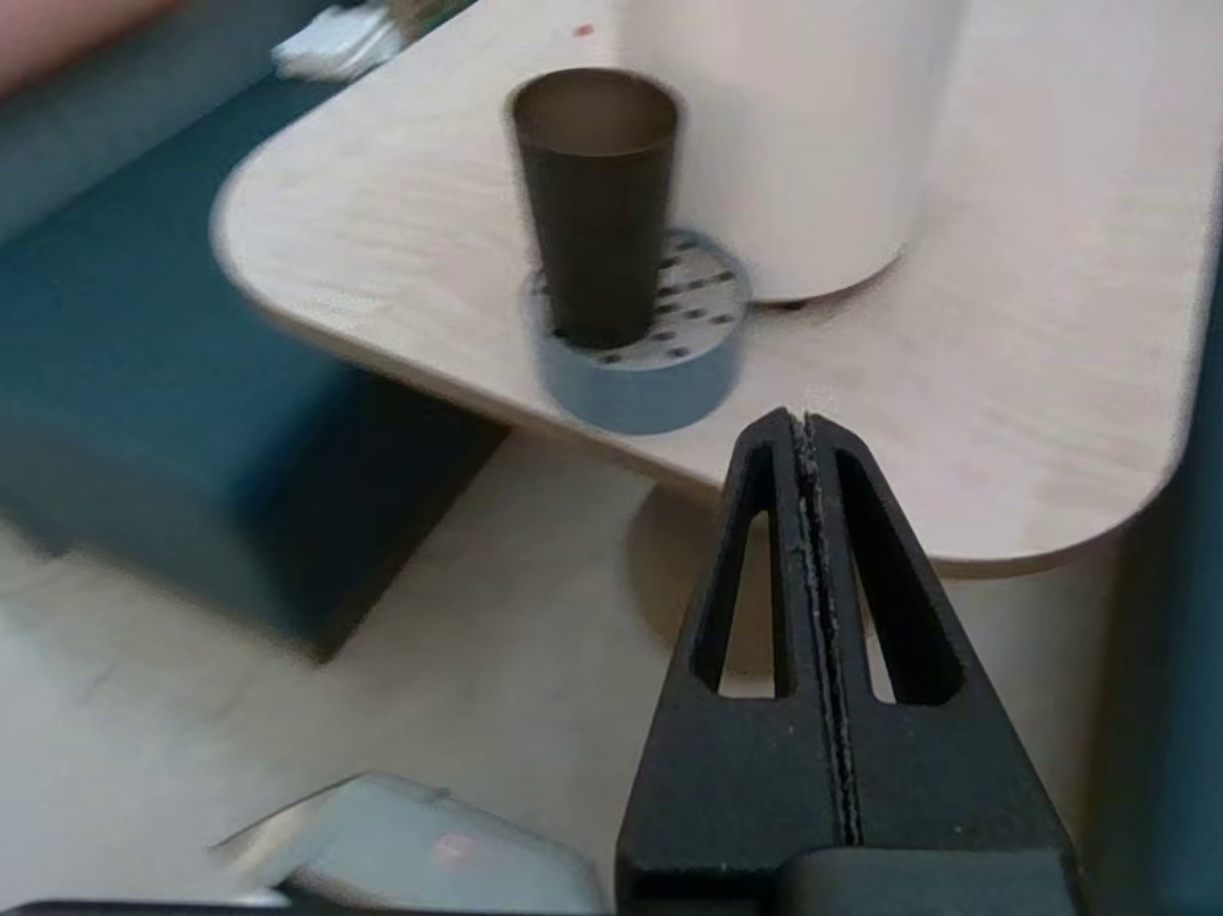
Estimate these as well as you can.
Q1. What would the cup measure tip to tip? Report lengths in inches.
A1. 5.0

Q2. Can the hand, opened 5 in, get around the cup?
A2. Yep

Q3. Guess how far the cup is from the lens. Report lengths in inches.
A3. 15.4

